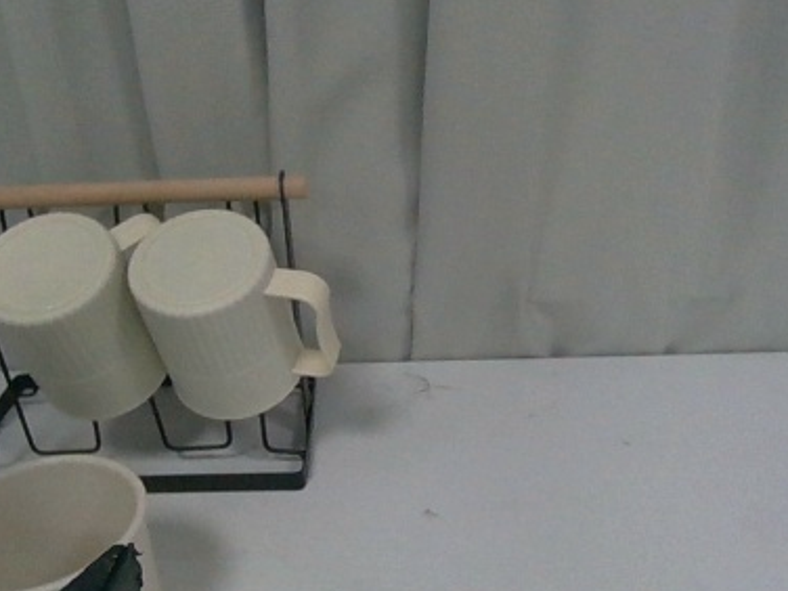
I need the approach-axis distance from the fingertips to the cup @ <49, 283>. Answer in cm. 30.8cm
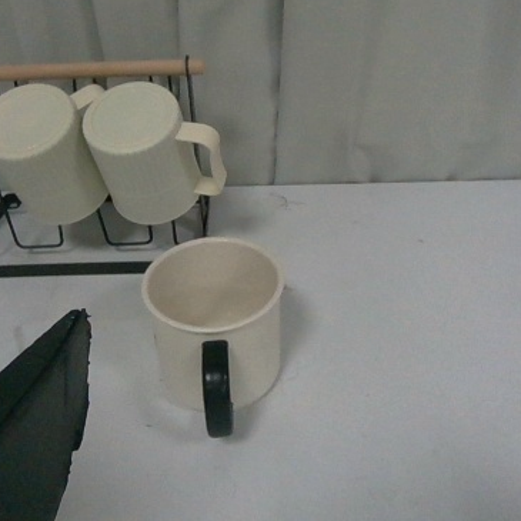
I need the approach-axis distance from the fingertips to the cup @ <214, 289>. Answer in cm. 26.4cm
